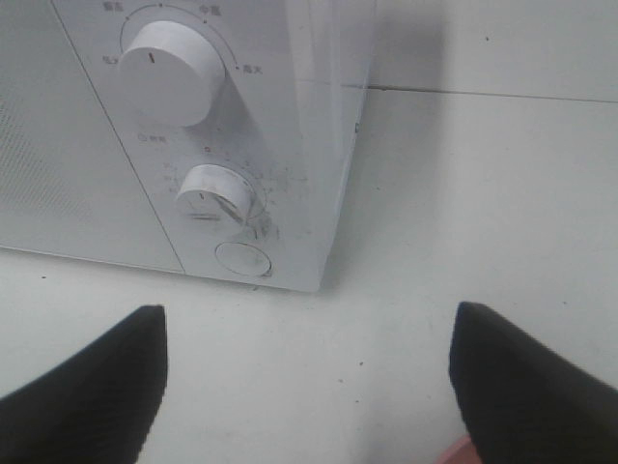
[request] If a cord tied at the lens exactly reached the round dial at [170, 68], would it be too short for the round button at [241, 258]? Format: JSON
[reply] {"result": "yes"}
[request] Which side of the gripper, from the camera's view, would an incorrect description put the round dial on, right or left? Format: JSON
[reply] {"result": "right"}
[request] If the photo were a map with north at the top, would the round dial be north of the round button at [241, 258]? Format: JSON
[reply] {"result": "yes"}
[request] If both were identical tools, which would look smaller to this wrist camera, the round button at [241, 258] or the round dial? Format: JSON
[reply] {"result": "the round button"}
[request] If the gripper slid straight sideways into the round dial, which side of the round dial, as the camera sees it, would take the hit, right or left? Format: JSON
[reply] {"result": "right"}
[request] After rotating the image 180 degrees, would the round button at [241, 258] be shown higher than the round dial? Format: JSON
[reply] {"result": "yes"}
